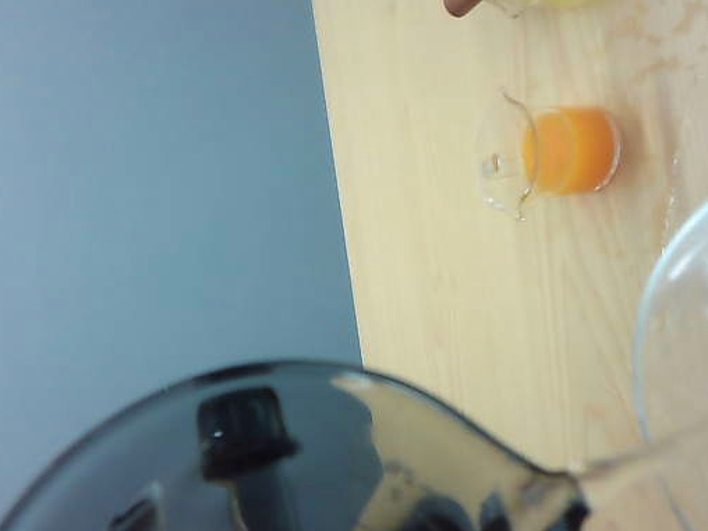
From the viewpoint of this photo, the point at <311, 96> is 74.5 cm away.
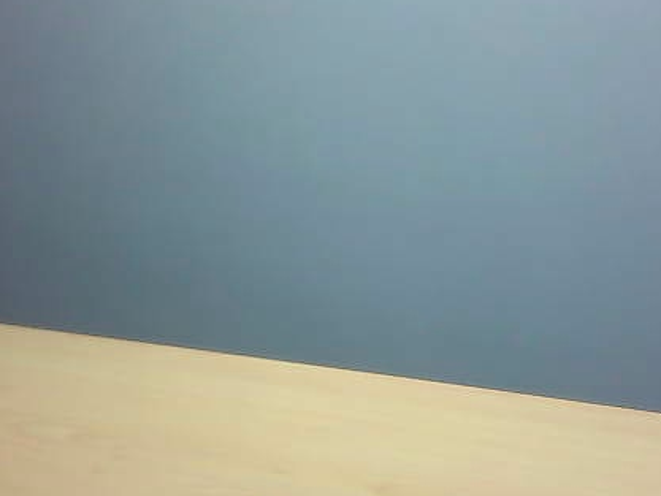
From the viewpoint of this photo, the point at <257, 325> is 153.5 cm away.
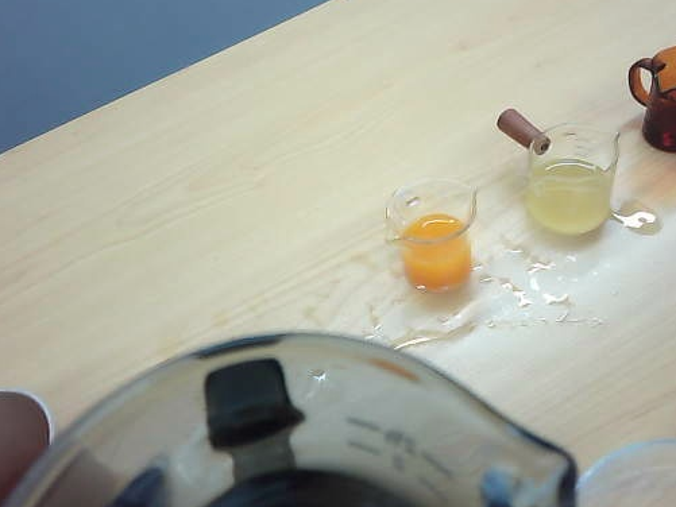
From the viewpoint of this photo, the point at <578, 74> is 55.7 cm away.
